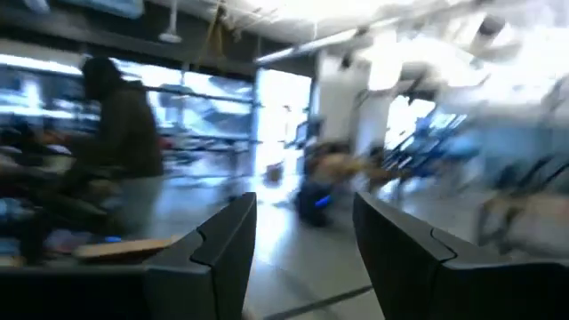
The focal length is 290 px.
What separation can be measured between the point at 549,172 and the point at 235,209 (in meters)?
3.664

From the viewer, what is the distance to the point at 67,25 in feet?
11.960

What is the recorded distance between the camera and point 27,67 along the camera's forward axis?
347.9 cm

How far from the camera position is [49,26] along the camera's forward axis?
3571 mm

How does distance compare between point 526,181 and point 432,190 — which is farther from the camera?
point 432,190

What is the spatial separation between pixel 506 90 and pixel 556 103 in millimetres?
518

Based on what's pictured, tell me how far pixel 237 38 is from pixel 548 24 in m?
4.083

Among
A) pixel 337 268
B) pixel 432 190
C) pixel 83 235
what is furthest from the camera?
pixel 432 190

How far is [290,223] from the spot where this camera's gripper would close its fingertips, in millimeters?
3329

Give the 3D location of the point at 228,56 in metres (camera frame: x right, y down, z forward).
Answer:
(-0.890, -1.659, 4.635)

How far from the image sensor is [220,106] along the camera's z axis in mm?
4660

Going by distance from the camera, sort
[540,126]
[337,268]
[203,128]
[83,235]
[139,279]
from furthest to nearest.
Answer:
[203,128] → [540,126] → [337,268] → [83,235] → [139,279]

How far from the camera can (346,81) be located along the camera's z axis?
15.348ft

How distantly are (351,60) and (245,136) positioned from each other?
2107 millimetres

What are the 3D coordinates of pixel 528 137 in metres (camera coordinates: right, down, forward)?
(2.987, -0.274, 3.496)

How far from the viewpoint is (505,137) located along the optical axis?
3.656 m

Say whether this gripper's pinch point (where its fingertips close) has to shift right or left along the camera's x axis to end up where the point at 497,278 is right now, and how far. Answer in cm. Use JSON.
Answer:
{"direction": "right", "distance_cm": 2.3}

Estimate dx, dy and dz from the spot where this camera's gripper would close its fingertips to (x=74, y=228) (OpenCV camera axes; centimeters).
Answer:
(-50.4, 14.2, 56.3)

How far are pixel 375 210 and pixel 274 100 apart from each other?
4.901 meters

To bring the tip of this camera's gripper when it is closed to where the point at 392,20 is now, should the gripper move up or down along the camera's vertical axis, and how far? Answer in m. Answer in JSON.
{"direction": "up", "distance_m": 1.840}

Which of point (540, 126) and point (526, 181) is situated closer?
point (526, 181)

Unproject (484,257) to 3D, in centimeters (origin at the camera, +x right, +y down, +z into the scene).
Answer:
(4.2, 2.1, 6.0)

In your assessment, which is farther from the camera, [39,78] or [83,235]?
[39,78]

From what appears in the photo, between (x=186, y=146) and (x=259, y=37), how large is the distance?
2.129m

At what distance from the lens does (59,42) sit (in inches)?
142.18

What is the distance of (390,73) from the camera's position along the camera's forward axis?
14.726 feet

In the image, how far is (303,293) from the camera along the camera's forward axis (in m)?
2.006
